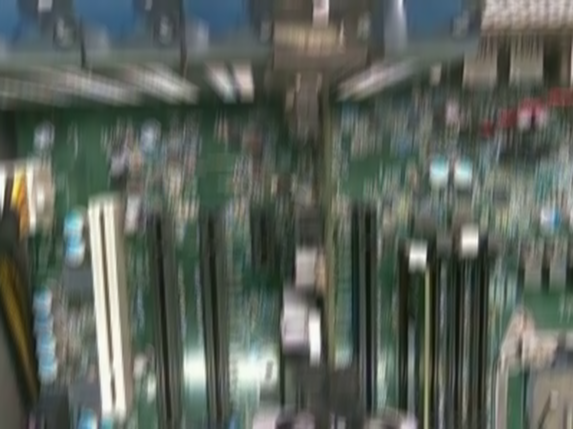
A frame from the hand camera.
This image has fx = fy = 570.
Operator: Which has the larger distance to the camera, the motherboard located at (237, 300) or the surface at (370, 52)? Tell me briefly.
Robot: Farther: the motherboard located at (237, 300)
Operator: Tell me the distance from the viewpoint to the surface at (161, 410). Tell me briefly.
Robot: Somewhere near 0.239 metres.
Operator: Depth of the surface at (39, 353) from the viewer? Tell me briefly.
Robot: 0.233 metres.
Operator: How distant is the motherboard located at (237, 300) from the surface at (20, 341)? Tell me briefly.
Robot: Somewhere around 0.088 metres.
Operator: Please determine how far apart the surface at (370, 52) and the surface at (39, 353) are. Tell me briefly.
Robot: roughly 0.188 metres
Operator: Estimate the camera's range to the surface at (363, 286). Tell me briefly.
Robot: Close to 0.232 metres.
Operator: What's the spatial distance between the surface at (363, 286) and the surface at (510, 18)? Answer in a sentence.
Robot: It's about 0.114 metres.
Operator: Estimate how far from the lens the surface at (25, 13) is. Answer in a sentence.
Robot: It's 0.106 metres away.
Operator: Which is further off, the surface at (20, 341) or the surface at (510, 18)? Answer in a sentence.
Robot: That would be the surface at (20, 341).
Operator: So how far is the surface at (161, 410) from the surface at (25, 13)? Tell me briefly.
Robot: Around 0.179 metres.
